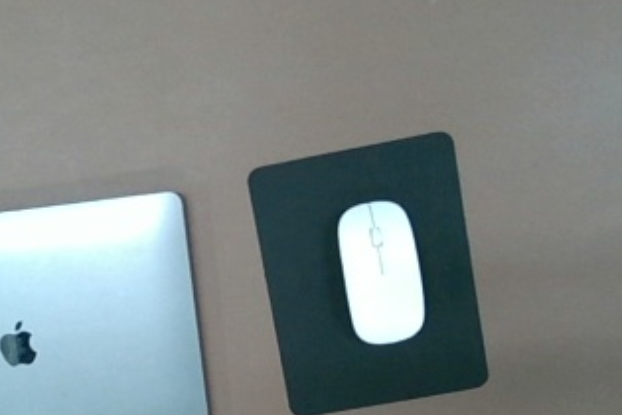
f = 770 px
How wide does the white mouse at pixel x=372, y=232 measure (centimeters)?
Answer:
5.8 centimeters
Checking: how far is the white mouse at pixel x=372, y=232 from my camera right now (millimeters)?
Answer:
590 millimeters
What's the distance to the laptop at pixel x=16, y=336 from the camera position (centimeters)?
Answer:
63.7 centimeters
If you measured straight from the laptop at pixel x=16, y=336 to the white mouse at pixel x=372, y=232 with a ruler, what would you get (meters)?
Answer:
0.302 meters
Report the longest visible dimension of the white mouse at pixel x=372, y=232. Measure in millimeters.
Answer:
111 millimeters
